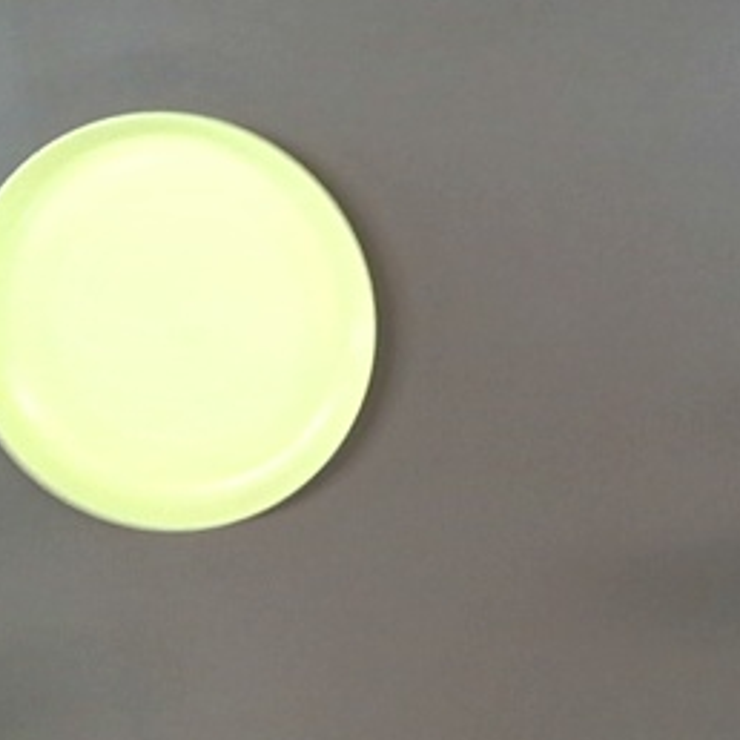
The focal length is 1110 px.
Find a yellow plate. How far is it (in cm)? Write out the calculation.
Pixel: (162, 296)
Opposite edges: (166, 113), (166, 529)
Apparent size = 529 - 113 = 416 px
True size ~ 18.5 cm
Distance from the camera = focal length * true size / apparent size = 1110 * 18.5 / 416 = 49.4 cm
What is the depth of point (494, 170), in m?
0.49
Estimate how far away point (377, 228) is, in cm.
49.2
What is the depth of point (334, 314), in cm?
49.5
